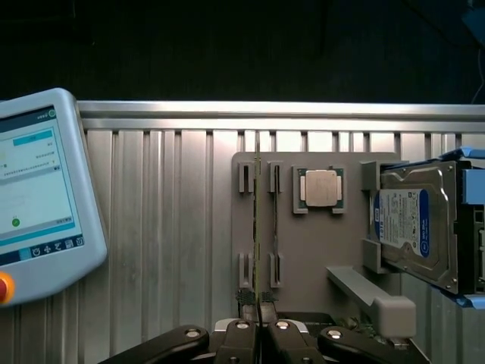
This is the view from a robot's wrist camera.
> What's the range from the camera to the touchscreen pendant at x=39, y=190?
33.7 cm
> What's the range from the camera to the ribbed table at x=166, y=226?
37.3 cm
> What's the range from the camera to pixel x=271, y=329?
10.6 cm
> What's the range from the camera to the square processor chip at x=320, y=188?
35.3 cm
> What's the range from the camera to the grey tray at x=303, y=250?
36.4 cm
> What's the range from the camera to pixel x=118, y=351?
37.0 cm
